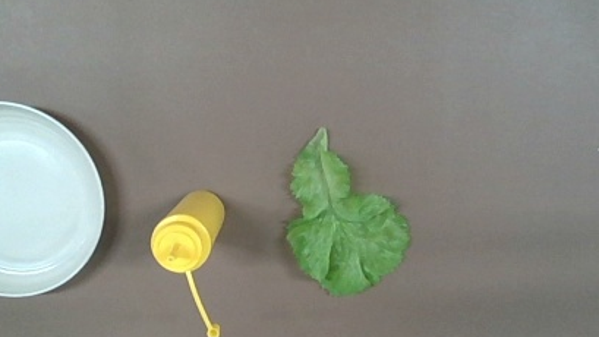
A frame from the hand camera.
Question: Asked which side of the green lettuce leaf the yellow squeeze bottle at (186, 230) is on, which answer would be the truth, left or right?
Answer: Left

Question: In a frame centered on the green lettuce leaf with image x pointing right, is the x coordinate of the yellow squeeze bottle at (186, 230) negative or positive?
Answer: Negative

